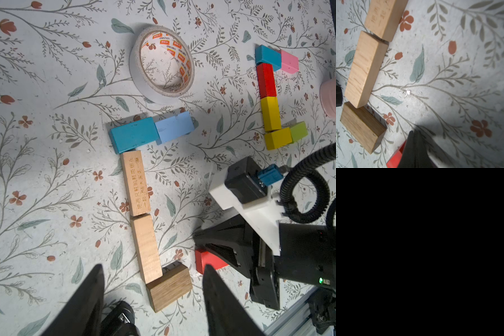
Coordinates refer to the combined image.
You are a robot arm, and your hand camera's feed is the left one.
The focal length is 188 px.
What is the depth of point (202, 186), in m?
0.292
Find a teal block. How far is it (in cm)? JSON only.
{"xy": [134, 136], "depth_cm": 23.5}
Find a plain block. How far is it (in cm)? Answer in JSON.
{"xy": [145, 250], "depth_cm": 23.2}
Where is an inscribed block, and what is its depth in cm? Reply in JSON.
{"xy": [136, 183], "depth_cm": 23.3}
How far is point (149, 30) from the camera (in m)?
0.241
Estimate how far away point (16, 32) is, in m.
0.200
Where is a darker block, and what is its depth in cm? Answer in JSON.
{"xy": [170, 286], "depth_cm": 24.0}
